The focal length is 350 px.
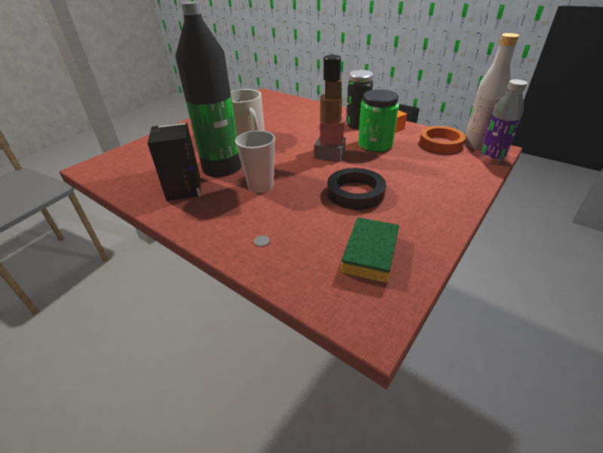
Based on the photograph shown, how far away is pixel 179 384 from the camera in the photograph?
132.1 cm

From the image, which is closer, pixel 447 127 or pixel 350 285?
pixel 350 285

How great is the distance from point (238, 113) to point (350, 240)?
1.498ft

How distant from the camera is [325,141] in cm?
76.8

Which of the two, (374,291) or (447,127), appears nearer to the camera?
(374,291)

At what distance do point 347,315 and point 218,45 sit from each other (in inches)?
20.19

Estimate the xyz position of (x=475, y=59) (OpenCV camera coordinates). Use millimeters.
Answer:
(1232, -1179, 2463)

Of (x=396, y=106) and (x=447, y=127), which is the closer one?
(x=396, y=106)

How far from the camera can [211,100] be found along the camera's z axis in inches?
25.44

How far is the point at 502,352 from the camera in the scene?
138.6cm

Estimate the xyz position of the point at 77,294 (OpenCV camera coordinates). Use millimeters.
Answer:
(-1081, 329, 1682)

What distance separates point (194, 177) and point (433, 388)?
1.15 m

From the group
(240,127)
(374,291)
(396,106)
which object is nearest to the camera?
(374,291)

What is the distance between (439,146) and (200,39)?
1.770 ft

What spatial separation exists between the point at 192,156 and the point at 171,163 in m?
0.04

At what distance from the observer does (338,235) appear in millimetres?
585

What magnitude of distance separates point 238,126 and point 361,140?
29.4 centimetres

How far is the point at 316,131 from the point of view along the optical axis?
0.91 metres

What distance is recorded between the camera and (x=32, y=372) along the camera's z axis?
1376 millimetres

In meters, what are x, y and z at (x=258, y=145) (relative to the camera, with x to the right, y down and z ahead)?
(-0.084, -0.160, 0.691)

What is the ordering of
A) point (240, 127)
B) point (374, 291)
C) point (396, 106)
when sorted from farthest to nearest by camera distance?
point (240, 127)
point (396, 106)
point (374, 291)

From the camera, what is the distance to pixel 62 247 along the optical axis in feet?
6.42

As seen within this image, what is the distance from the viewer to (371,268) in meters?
0.49
